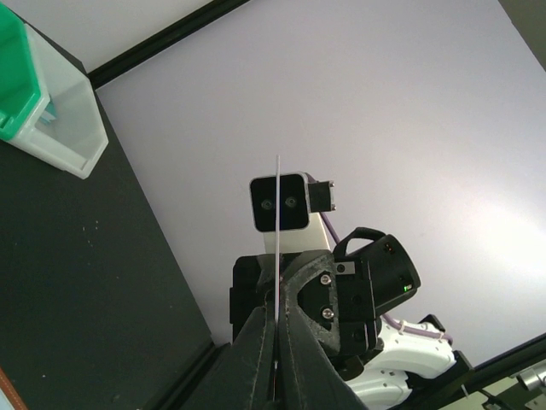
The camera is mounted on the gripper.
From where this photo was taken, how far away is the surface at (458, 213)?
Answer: 28.5 inches
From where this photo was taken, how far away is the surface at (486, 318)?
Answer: 27.7 inches
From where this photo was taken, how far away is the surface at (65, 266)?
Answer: 16.0 inches
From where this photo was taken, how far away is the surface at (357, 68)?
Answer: 30.7 inches
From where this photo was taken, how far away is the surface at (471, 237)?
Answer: 28.2 inches
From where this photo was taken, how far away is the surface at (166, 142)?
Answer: 32.1 inches
